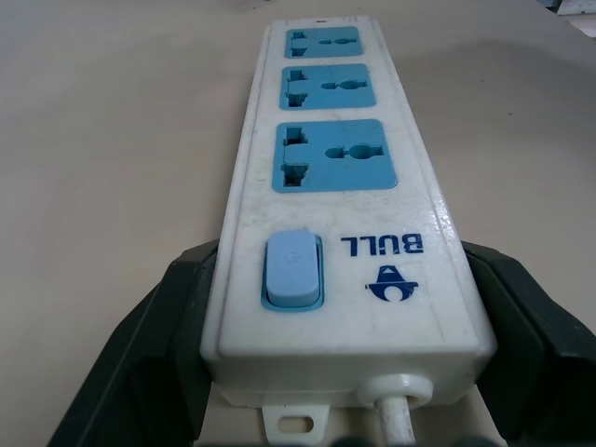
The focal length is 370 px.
between the blue switch and the power strip, the smaller one irl is the blue switch.
For the blue switch @ x=292, y=278 to end up where the power strip @ x=346, y=304 is, the camera-frame move is 1 cm right, 1 cm down and 0 cm back.
